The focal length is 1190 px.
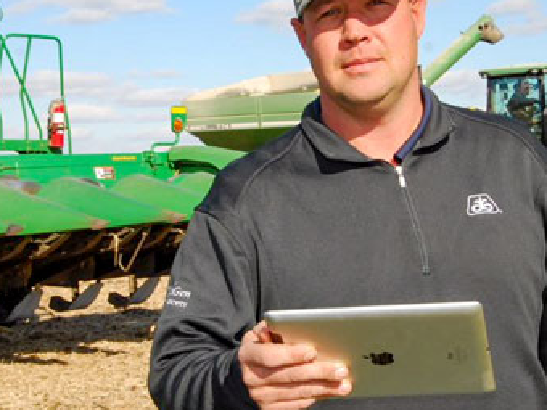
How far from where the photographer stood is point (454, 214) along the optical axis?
1.92 m

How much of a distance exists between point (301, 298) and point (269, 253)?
9 centimetres

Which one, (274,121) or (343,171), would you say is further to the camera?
(274,121)

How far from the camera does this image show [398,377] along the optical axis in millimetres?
1648

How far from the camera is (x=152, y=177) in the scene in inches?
355

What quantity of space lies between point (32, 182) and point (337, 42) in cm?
672

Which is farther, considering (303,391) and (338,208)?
(338,208)

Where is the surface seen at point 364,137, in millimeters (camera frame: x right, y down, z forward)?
(152, -113, 1987)

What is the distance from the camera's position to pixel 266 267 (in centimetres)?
191

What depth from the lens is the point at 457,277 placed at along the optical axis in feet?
6.21

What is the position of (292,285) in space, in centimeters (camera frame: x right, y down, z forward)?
(3, 13, 189)

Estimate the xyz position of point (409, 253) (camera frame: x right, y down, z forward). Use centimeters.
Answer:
(22, 8, 190)

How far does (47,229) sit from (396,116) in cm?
559

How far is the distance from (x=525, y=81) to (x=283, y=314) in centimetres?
1894

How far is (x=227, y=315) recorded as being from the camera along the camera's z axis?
74.9 inches

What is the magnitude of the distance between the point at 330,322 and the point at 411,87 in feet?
1.97

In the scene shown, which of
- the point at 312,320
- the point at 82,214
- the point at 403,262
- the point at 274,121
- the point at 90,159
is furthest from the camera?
the point at 274,121

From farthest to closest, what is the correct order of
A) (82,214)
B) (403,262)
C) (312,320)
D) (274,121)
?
(274,121) > (82,214) > (403,262) > (312,320)

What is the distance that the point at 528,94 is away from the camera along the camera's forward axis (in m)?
19.8

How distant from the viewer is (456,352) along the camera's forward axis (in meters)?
1.64

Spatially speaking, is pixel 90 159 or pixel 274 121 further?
pixel 274 121

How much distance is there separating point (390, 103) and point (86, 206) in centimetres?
604

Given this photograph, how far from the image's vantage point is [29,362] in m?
8.22
